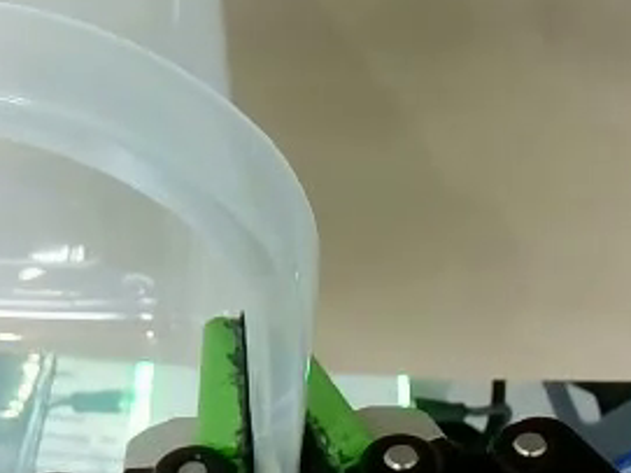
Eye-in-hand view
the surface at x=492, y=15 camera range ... 18.5cm
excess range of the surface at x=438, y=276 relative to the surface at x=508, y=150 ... 3.6cm
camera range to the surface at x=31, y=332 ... 24.4cm
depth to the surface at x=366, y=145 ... 21.3cm
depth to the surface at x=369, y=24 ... 18.6cm
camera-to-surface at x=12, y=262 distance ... 22.7cm
